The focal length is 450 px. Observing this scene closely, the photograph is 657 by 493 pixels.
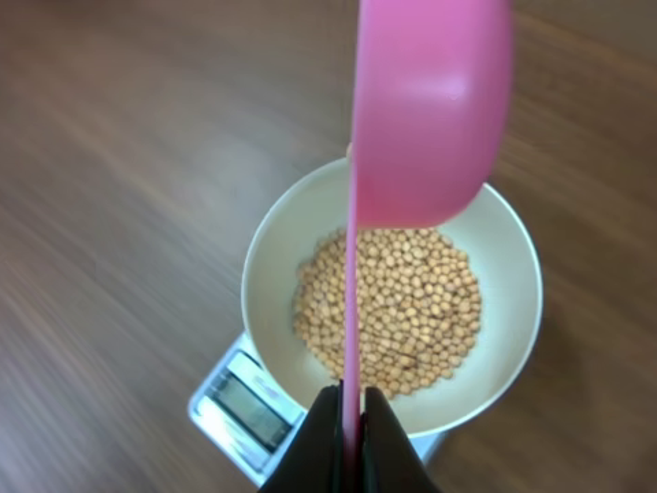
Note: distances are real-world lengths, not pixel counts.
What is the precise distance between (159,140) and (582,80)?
407 mm

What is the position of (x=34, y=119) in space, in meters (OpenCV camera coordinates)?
(-0.306, -0.132, 0.477)

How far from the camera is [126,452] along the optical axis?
13.15 inches

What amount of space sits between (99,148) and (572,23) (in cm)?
48.3

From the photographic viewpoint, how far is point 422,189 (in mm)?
108

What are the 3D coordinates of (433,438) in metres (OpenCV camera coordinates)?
(0.069, 0.126, 0.286)

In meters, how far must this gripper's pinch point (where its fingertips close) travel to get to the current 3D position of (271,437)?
0.236

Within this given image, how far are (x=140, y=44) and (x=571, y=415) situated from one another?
54.5 cm

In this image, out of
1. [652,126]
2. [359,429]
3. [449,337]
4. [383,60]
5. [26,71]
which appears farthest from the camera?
[26,71]

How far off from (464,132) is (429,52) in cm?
1.9

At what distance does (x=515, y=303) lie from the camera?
0.260 meters

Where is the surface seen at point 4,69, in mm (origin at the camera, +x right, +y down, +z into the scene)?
(-362, -199, 514)

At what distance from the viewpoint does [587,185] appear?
35.8 centimetres

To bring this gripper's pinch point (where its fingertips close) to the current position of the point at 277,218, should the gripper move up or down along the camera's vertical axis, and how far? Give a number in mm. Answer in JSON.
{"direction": "up", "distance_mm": 52}

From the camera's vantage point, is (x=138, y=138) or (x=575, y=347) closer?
(x=575, y=347)

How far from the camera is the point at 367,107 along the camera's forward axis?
3.94 inches

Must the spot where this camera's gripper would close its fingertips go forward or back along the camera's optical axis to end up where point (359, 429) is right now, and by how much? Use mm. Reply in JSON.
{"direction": "back", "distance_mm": 18}

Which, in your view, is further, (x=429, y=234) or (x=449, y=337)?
(x=429, y=234)

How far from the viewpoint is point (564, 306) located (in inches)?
12.77

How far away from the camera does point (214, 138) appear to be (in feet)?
1.421

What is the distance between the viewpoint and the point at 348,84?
0.433m

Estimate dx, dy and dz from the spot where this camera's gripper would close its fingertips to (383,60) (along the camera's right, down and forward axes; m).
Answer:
(0.007, -0.076, 0.003)

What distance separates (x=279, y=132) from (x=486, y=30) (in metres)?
0.345

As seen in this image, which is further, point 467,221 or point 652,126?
point 652,126

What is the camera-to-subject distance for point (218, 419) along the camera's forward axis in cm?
31.7

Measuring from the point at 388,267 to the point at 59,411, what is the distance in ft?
0.916

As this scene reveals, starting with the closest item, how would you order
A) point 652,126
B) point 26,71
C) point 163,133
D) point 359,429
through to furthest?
point 359,429 < point 652,126 < point 163,133 < point 26,71
